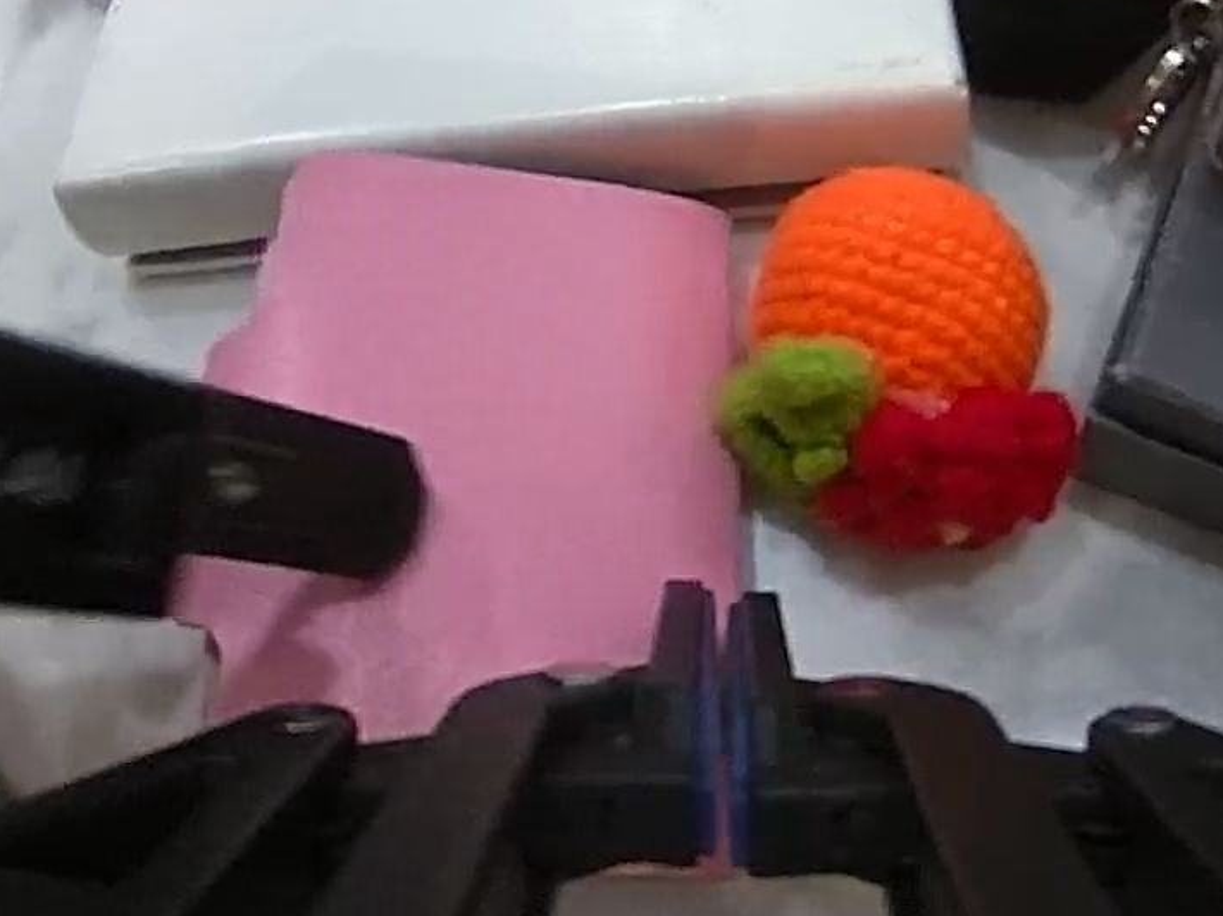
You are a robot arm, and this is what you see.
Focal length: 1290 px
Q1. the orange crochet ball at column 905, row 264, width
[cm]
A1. Probably around 4.0 cm.

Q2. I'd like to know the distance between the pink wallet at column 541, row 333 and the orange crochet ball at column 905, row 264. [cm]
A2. roughly 5.0 cm

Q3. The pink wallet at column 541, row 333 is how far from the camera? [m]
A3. I'd say 0.173 m.

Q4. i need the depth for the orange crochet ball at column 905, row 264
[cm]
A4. The camera is 17.0 cm from the orange crochet ball at column 905, row 264.

